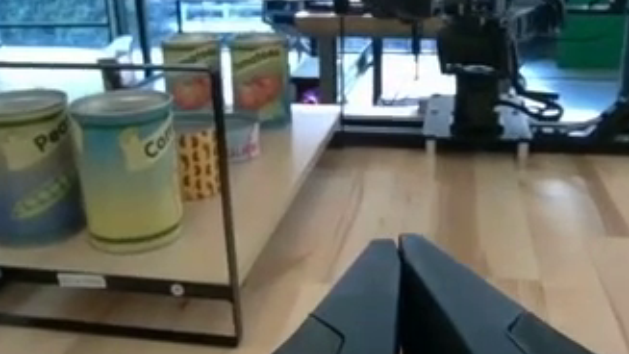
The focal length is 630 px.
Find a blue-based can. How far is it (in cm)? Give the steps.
Pixel: (16, 120)
Edge pixels: (13, 93), (35, 243)
Size in pixels = √((35 - 13)² + (243 - 93)²) = 152 px
Physical size ≈ 10.5 cm
Distance from the camera = focal length · physical size / size in pixels = 630 · 10.5 / 152 = 43.5 cm
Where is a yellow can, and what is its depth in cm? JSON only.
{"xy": [187, 49], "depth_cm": 66.9}
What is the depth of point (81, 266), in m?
0.412
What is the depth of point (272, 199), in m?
0.512
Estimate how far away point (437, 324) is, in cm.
7.9
